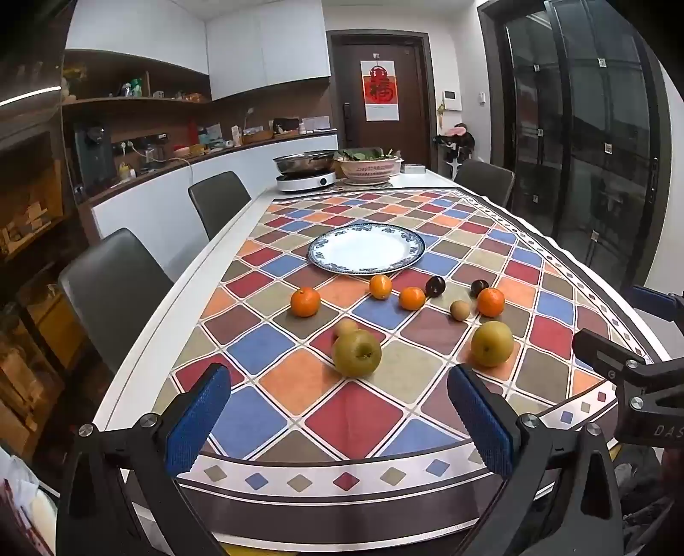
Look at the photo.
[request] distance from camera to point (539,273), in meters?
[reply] 0.38m
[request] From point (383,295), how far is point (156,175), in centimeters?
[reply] 126cm
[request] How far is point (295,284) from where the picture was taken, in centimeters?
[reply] 43cm
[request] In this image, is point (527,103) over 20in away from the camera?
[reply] Yes
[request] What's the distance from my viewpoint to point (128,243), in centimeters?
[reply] 69cm
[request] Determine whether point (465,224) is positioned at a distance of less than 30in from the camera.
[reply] Yes
